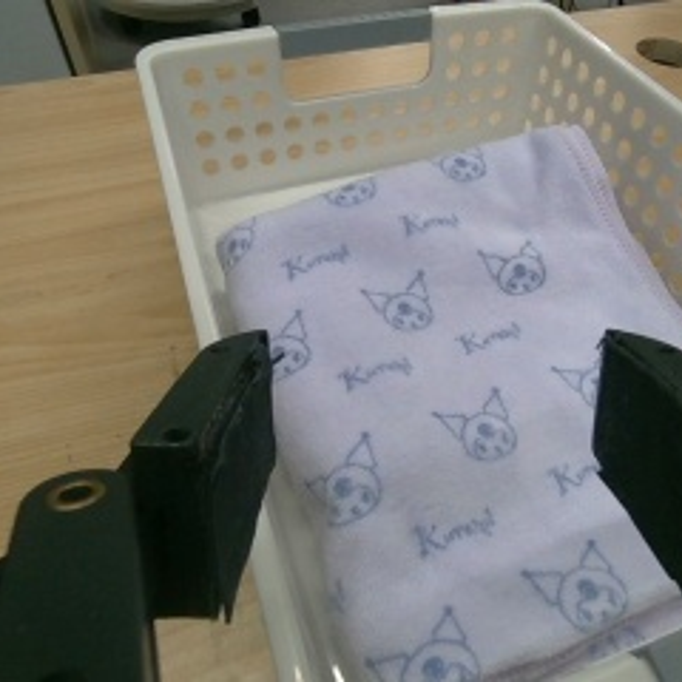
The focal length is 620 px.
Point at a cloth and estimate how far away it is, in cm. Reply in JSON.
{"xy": [436, 285], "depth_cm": 24.8}
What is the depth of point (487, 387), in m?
0.223
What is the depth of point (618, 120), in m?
0.285
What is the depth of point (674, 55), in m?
0.470
